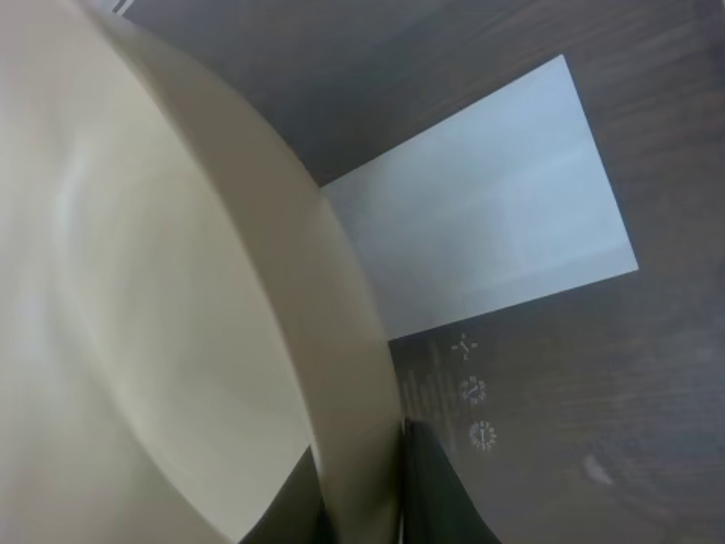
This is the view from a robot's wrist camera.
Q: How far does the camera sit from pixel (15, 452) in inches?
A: 7.3 in.
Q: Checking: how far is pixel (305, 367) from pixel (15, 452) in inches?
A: 7.0 in.
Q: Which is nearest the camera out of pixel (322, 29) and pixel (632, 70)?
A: Pixel (632, 70).
